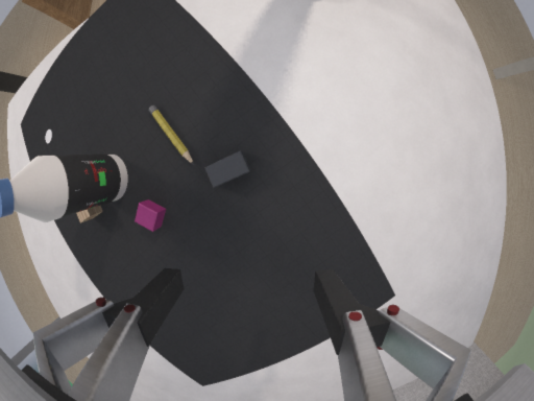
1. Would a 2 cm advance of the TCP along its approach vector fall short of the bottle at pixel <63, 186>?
yes
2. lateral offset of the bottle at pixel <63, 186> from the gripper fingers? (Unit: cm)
16.8 cm to the left
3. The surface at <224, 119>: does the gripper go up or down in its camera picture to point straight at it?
up
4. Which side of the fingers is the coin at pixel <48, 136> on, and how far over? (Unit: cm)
36.5 cm to the left
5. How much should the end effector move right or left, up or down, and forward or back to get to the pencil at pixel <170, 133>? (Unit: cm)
9.6 cm to the left, 9.5 cm up and 13.2 cm forward
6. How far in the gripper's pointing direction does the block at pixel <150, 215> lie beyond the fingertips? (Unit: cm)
11.8 cm
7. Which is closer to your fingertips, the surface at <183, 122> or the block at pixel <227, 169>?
the block at pixel <227, 169>
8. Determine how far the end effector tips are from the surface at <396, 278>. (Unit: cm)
25.2 cm
